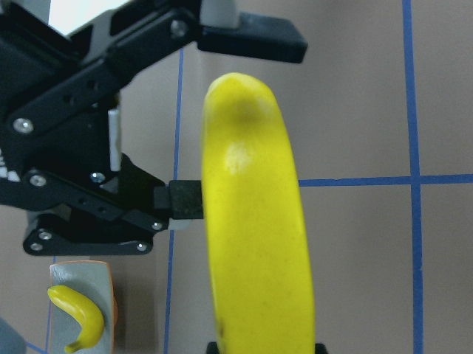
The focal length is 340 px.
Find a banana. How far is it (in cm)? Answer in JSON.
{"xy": [256, 240], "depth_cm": 11.8}
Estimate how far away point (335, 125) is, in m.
0.471
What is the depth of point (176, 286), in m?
0.603
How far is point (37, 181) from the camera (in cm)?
14.3
